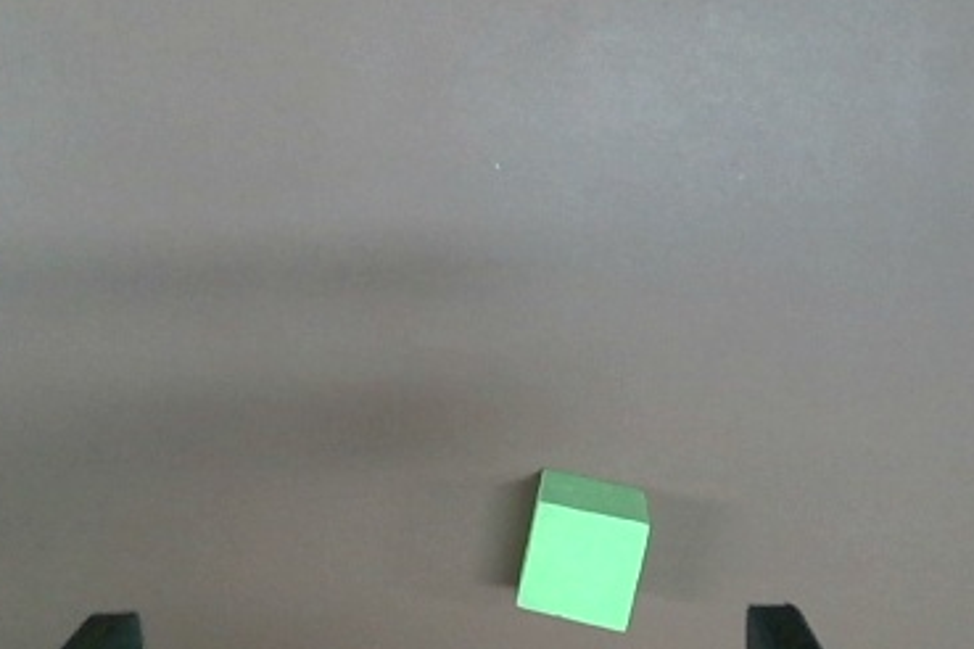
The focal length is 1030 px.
Robot, how far forward along the gripper's axis is the green cube from your fingertips? Answer: 359mm
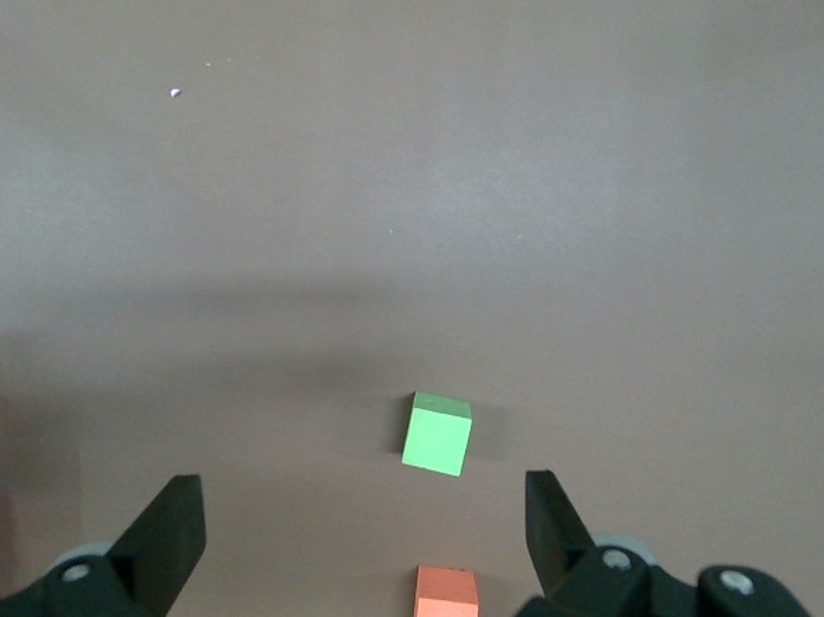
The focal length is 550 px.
Robot, how far forward along the gripper's axis is the green cube from your fingertips? Answer: 368mm
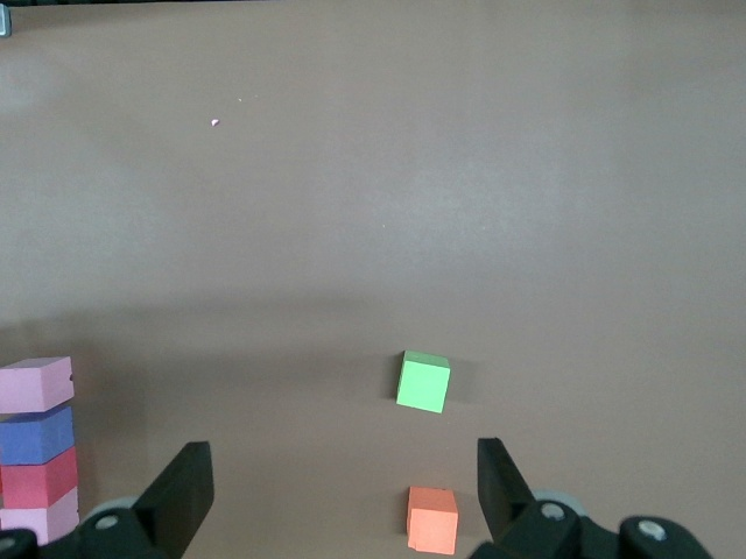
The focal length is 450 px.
Robot, how far forward along the gripper's axis is the green cube from your fingertips? Answer: 408mm
